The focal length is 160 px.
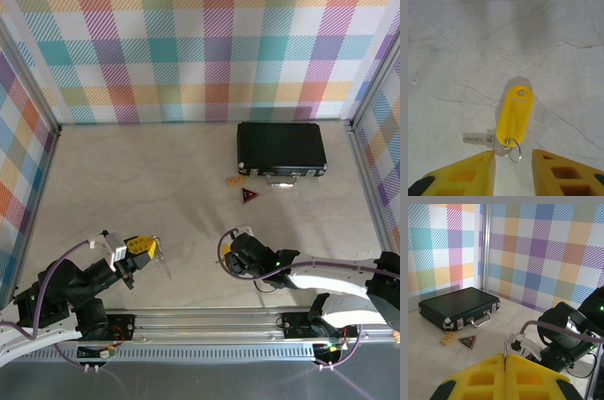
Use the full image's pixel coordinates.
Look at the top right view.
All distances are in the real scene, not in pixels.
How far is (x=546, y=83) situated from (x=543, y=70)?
0.036 ft

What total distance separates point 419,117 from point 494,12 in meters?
0.12

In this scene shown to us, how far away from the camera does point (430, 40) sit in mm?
164

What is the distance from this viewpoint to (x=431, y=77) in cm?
15.5

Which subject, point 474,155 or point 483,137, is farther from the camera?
point 483,137

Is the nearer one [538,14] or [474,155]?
[474,155]

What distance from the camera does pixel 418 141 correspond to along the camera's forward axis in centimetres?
14.6

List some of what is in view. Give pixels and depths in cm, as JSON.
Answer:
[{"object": "small silver key", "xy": [479, 139], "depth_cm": 13.2}]

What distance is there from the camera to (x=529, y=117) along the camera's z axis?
0.409 ft

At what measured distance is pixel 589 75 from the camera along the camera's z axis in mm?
119

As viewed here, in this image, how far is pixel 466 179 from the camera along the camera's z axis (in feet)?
0.24

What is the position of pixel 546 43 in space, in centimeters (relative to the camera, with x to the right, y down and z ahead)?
(3.3, -4.5, 13.2)

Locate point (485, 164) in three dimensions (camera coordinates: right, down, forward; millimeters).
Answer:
(-10, 31, 74)

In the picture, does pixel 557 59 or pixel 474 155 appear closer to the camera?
pixel 474 155

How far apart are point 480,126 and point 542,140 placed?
0.168ft

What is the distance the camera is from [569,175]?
7.2cm

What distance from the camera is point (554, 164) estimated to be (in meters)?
0.07

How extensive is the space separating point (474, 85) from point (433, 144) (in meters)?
0.06
